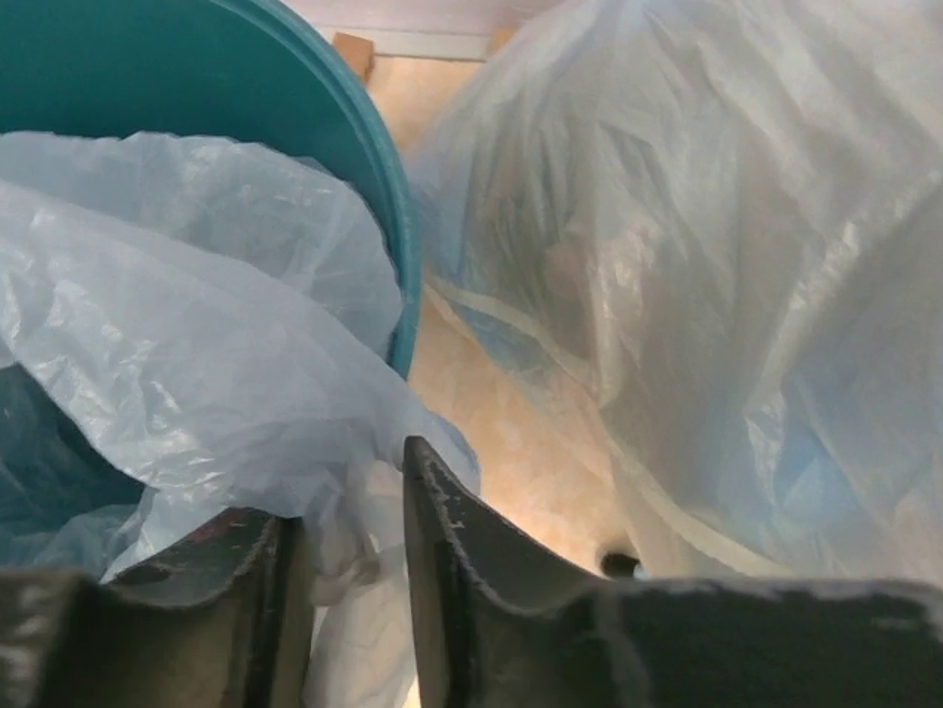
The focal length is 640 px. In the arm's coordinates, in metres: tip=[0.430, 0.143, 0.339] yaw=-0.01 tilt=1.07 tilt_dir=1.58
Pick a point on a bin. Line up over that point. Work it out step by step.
Bin: pixel (123, 75)
Spot straight below the gripper: (362, 446)
Gap right in the picture: about -0.108 m
Gap up in the picture: about 0.159 m
Picture right, in the arm's axes = (cos(yaw), sin(yaw)) = (cos(-0.01), sin(-0.01)) = (1.000, -0.010)
Picture up, in the arm's axes = (-sin(yaw), cos(yaw)) = (0.010, 1.000)
Move = gap right * picture right + gap up * picture up = -0.108 * (1.000, -0.010) + 0.159 * (0.010, 1.000) = (-0.106, 0.160) m
Goal = tip + move = (0.430, 0.143) + (-0.106, 0.160) = (0.324, 0.303) m
Length of the move = sqrt((-0.106)^2 + 0.160^2) = 0.192 m
Lined up before moving (within 0.02 m)? 0.192 >= 0.02, so no
